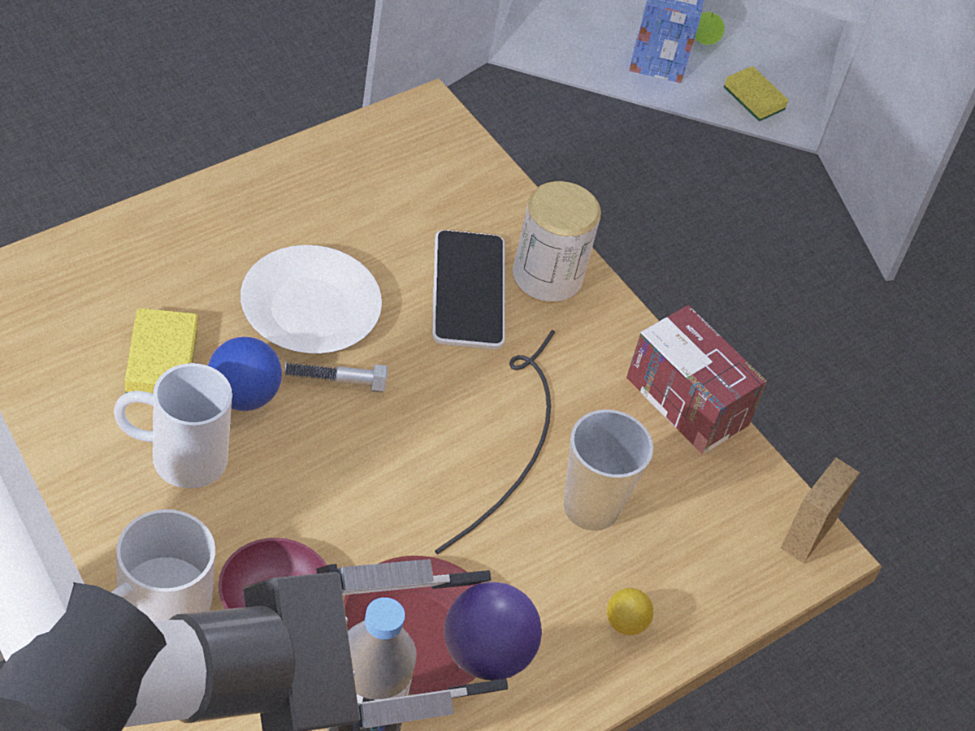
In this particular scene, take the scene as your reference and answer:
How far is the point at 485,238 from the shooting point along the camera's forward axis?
6.697 feet

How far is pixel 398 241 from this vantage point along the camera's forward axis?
6.668ft

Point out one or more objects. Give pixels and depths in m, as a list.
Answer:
- can (556, 241): 1.933 m
- ball (630, 611): 1.743 m

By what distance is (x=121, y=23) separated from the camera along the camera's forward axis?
10.969 feet

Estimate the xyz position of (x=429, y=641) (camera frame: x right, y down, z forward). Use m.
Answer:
(-0.052, 0.246, 1.735)

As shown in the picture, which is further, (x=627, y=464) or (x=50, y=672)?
(x=627, y=464)

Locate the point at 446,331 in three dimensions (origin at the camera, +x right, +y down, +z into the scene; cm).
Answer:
(-4.1, -3.4, 195.5)

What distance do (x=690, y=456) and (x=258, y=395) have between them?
427mm

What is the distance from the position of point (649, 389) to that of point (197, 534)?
0.491 m

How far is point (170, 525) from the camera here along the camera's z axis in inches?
67.37

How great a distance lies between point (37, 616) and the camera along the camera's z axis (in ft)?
3.622

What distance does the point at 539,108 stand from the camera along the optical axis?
11.017 feet

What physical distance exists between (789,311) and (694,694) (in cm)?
74.3

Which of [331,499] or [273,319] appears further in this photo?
[273,319]

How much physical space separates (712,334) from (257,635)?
85.0 centimetres

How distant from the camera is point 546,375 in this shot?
1949 mm

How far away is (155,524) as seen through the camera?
1.705 meters

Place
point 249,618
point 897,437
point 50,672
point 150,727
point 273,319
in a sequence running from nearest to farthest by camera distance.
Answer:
1. point 50,672
2. point 249,618
3. point 150,727
4. point 273,319
5. point 897,437
